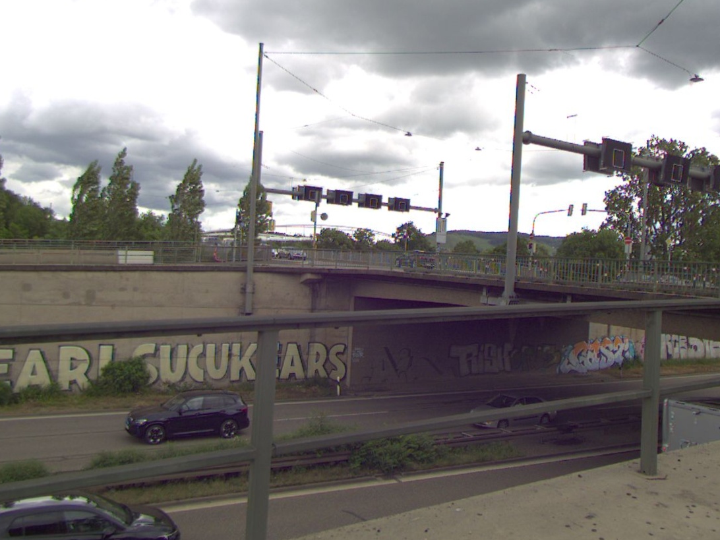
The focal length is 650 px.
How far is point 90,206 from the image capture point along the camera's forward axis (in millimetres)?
41153

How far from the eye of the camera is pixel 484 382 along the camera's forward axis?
4087cm

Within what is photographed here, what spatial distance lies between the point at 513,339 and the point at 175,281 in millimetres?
24321

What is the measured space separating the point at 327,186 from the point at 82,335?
30.5 m

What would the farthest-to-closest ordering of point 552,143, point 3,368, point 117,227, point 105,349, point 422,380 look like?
point 117,227 → point 422,380 → point 105,349 → point 3,368 → point 552,143

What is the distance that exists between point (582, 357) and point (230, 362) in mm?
28499

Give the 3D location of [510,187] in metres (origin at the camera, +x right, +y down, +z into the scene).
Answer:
(5.84, -3.09, 25.28)

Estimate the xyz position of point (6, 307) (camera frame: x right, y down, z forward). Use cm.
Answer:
(-1622, 165, 2967)

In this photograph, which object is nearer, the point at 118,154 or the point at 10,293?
the point at 10,293

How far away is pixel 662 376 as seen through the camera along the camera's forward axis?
4770 cm

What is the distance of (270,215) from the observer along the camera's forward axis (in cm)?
5487

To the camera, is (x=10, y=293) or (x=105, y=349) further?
(x=105, y=349)

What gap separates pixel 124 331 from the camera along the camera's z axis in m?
32.4

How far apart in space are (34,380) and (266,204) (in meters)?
27.4

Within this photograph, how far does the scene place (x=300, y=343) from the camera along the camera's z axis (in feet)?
123

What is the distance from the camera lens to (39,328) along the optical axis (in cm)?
3042

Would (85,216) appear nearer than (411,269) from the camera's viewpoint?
No

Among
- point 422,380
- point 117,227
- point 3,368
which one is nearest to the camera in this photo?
point 3,368

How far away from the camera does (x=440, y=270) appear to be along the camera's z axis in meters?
29.2

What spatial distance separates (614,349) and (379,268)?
28565 millimetres

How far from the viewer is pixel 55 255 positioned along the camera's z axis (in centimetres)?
3659

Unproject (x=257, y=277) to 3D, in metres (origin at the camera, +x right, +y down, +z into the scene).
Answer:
(-5.68, 0.40, 35.95)

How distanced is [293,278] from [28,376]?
46.4ft
